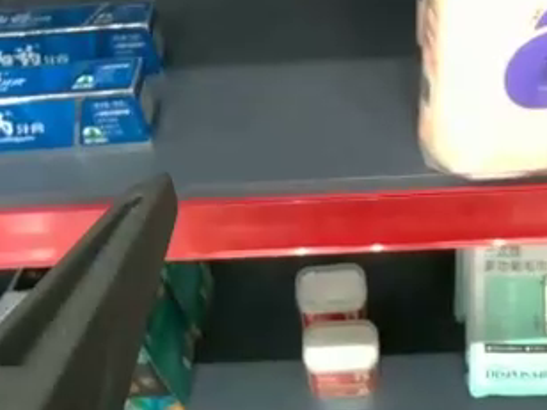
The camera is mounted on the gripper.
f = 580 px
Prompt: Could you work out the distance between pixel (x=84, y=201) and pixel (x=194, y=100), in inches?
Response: 4.3 inches

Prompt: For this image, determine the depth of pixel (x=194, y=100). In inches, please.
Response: 17.0 inches

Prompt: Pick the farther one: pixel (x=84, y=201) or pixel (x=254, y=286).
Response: pixel (x=254, y=286)

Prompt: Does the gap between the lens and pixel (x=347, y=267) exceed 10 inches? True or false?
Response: true

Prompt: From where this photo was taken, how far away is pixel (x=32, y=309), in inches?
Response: 3.8 inches

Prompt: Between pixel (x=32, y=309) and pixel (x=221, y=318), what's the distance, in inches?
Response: 26.4 inches

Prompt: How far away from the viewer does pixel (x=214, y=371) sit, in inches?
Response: 27.8 inches

